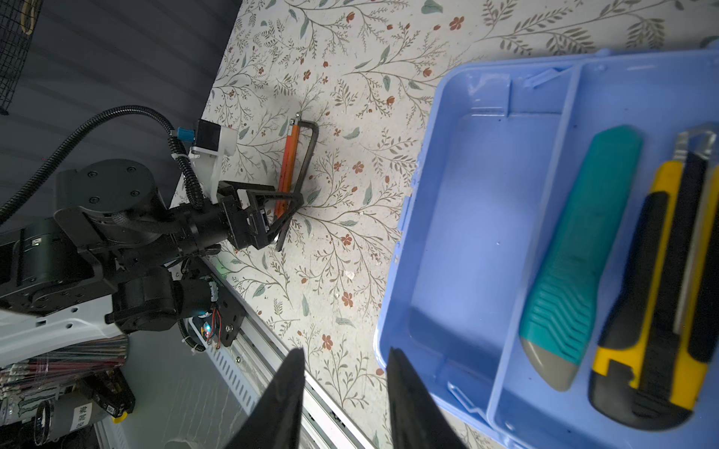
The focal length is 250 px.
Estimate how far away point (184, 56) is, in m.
0.560
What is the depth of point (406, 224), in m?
0.234
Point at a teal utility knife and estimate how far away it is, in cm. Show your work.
Location: (584, 253)
Edges: (541, 377), (613, 128)
Size in the image = sqrt((613 - 541)**2 + (377 - 128)**2) = 259 px
Actual size ~ 15.7 cm
Depth = focal length * actual size / size in the image = 250 * 15.7 / 259 = 15.2 cm
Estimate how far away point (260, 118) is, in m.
0.480
